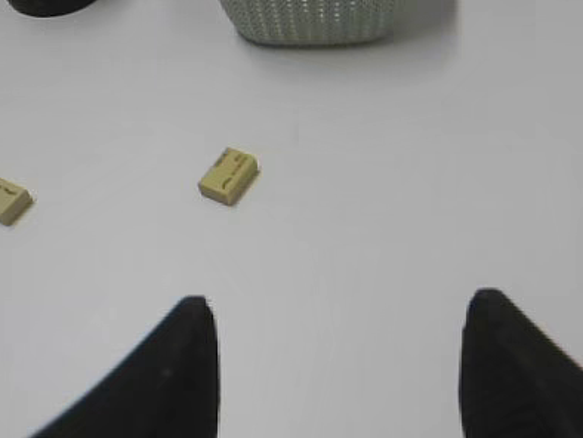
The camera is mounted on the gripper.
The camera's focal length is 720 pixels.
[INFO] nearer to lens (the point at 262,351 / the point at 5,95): The point at 262,351
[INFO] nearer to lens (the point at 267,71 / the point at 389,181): The point at 389,181
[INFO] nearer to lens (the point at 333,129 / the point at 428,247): The point at 428,247
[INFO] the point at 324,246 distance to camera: 39.3 centimeters
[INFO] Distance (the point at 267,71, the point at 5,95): 17.0 centimeters
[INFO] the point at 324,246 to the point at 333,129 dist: 8.7 centimeters
